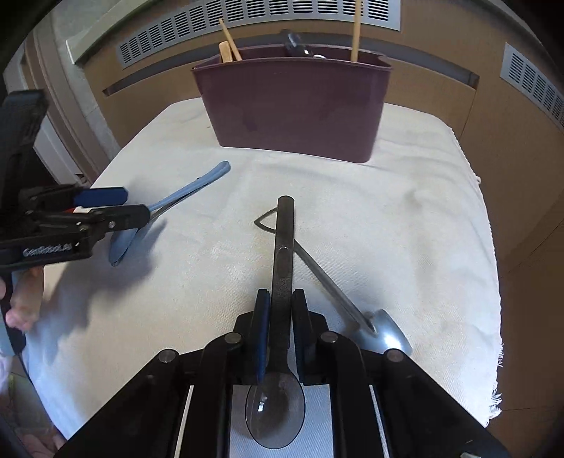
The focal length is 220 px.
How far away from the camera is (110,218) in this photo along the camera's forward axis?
11.8 cm

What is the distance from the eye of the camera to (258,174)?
202 millimetres

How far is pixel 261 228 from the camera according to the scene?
16.8 centimetres

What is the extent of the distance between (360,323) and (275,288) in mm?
58

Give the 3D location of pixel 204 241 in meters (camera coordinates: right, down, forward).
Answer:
(-0.061, 0.001, 0.166)

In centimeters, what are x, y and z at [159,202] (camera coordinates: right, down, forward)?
(-11.6, -3.6, 18.5)

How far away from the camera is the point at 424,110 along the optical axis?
26.1 centimetres

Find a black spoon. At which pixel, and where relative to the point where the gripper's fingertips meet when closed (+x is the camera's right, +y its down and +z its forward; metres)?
(282, 264), offset (0.000, -0.020, 0.013)

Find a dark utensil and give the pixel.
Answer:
(294, 42)

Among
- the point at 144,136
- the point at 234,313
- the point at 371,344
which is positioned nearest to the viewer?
the point at 371,344

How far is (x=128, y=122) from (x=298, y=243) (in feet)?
2.16

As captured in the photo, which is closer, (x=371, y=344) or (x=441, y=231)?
(x=371, y=344)

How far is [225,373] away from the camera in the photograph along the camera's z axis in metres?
0.06

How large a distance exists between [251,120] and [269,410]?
9.43 inches

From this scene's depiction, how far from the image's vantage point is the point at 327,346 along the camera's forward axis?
75mm

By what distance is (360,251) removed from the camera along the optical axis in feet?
0.48

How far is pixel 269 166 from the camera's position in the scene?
207 mm

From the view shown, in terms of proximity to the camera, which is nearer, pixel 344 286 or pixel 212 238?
pixel 344 286

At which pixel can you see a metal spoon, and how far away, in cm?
(352, 306), 12.7 cm

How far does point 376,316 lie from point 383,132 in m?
0.23
